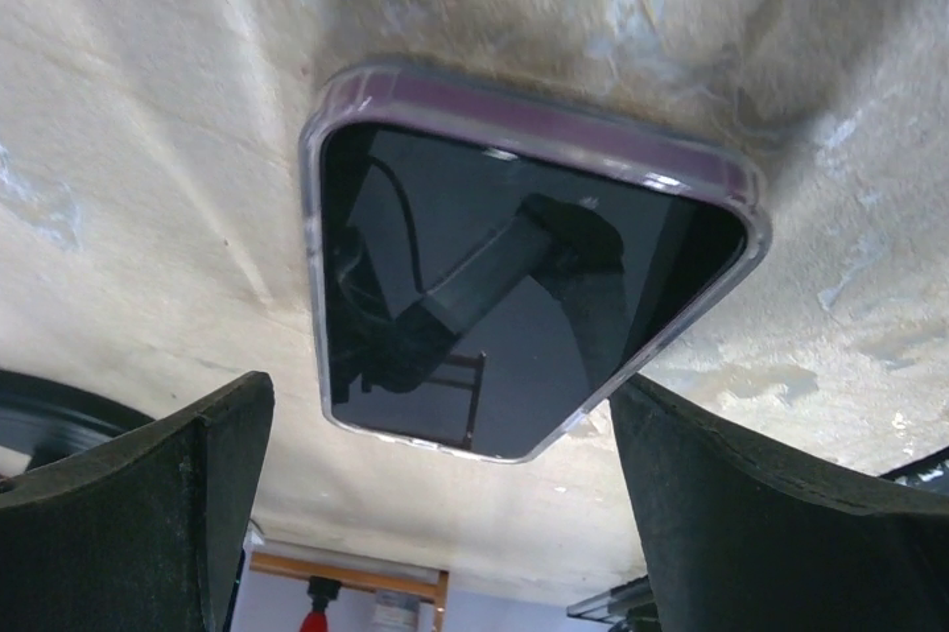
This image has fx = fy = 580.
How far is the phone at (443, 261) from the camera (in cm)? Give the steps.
Actual span ≈ 8.0 cm
Opposite edges: (304, 224), (687, 326)
Span in the image = √((687 - 304)² + (326 - 224)²) = 396 px
Distance = focal length × actual span / span in the image = 580 × 8.0 / 396 = 11.7 cm
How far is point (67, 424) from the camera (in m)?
0.249
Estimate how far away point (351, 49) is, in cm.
8.4
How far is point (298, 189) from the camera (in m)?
0.114
